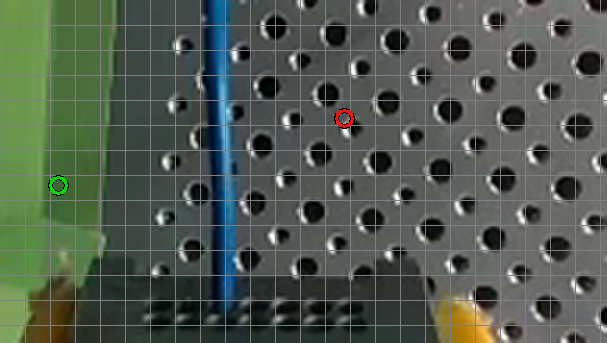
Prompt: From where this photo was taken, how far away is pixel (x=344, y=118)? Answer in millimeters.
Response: 353 millimeters

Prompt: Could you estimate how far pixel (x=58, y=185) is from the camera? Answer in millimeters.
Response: 371 millimeters

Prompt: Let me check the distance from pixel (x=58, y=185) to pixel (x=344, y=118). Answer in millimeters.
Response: 104 millimeters

